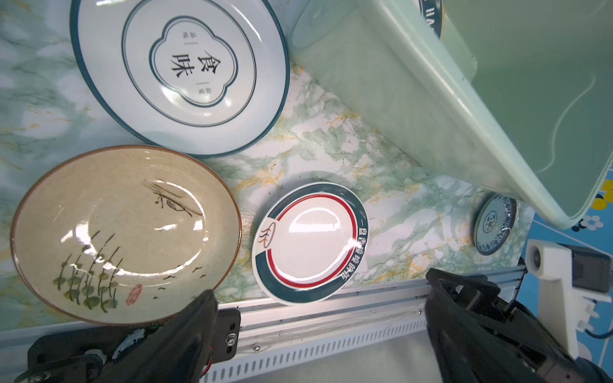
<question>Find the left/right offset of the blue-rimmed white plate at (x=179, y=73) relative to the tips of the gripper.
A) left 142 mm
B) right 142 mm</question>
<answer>A</answer>
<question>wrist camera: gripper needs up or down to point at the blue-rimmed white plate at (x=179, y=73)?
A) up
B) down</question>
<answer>A</answer>
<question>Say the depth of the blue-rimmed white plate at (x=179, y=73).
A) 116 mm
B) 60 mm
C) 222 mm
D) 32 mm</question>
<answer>C</answer>
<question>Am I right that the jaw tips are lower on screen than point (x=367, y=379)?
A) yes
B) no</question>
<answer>B</answer>
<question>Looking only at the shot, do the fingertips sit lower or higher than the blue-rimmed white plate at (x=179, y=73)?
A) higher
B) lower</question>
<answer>B</answer>
